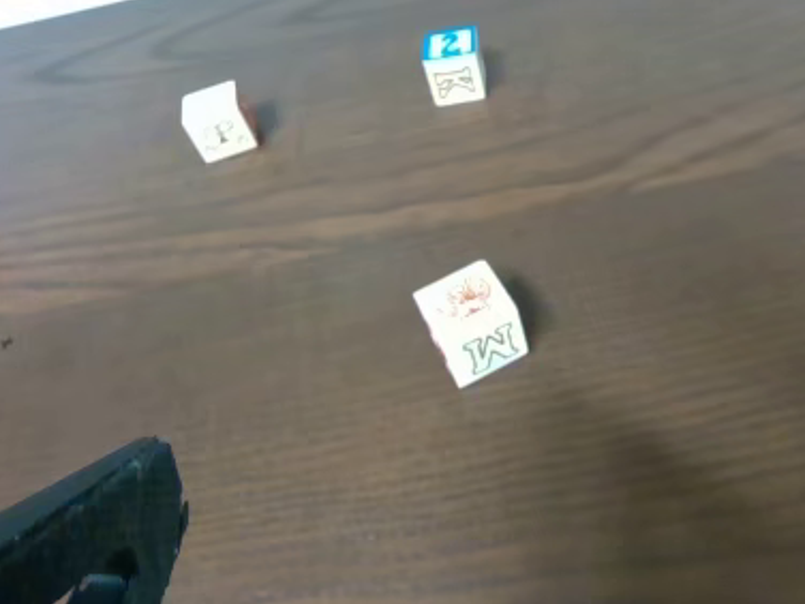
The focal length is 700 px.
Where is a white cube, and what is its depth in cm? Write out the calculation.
Position in the image: (454, 67)
Edge pixels: (447, 31), (459, 100)
Size in pixels = √((459 − 447)² + (100 − 31)²) = 70 px
Physical size ≈ 3.8 cm
Distance = focal length × physical size ÷ size in pixels = 700 × 3.8 ÷ 70 = 38.0 cm
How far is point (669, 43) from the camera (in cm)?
39.4
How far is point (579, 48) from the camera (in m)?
0.406
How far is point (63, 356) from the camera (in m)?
0.308
